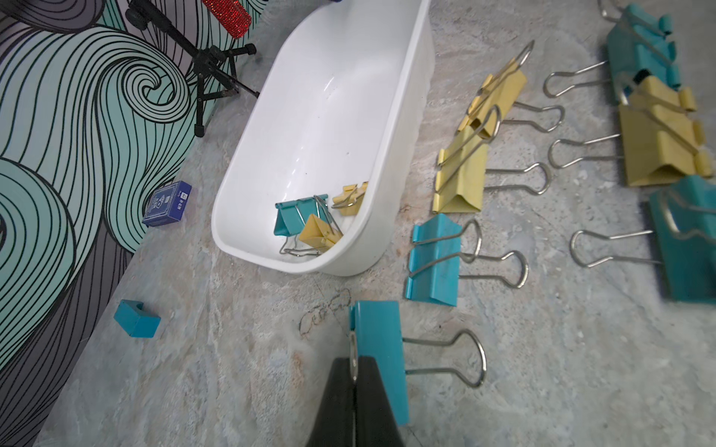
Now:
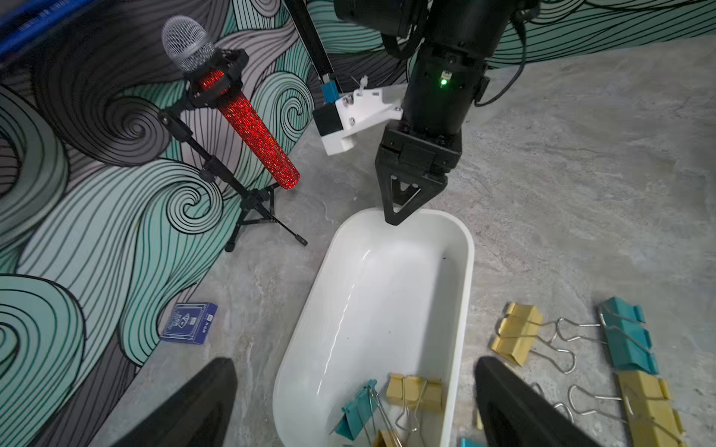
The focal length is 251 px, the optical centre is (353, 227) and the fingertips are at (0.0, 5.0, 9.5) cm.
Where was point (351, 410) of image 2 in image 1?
[287, 208]
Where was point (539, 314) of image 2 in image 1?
[523, 78]
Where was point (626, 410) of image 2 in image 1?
[622, 144]
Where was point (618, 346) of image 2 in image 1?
[624, 49]
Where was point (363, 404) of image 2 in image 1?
[306, 207]
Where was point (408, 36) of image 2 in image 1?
out of view
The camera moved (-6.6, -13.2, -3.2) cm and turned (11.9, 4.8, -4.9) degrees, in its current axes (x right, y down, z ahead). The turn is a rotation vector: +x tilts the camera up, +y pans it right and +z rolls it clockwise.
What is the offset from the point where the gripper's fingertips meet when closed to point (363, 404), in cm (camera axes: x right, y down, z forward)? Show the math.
Match in image 1: (306, 207)
Lens distortion: small, but non-square pixels can throw off triangulation
Estimated depth ≈ 23.4 cm
Right of the camera ≈ 1.0 cm
Down from the camera ≈ 15.4 cm
Offset = (right, down, depth) − fingertips = (1.0, 15.4, 23.4) − (0.0, 5.0, 9.5) = (1.0, 10.4, 13.9) cm
Would the fingertips close on that exact spot? no
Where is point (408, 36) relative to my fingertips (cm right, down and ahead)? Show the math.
Match in image 1: out of view, so can't triangulate
Estimated depth ≈ 20.4 cm
Right of the camera ≈ 4.5 cm
Down from the camera ≈ -14.6 cm
Offset = (right, down, depth) − fingertips = (4.5, -14.6, 20.4) − (0.0, 5.0, 9.5) = (4.5, -19.6, 10.9) cm
Would the fingertips close on that exact spot? no
